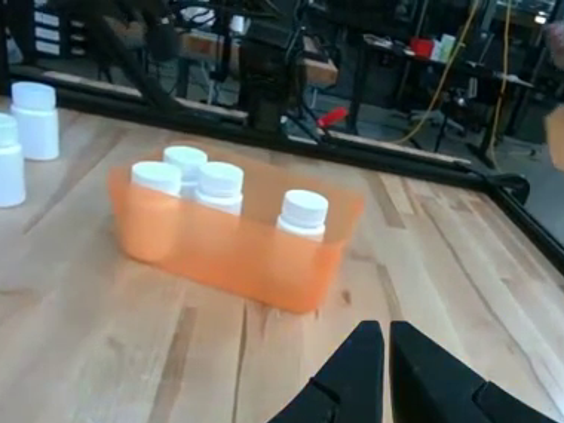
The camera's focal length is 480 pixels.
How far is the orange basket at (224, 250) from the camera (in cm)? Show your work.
Real size ≈ 17.9 cm
Opposite edges: (108, 182), (339, 257)
Size in pixels = √((339 - 108)² + (257 - 182)²) = 243 px
Depth = focal length · real size / size in pixels = 480 · 17.9 / 243 = 35.4 cm
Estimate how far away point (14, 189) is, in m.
0.40
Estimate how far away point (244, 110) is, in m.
0.74
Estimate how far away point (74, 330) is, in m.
0.30
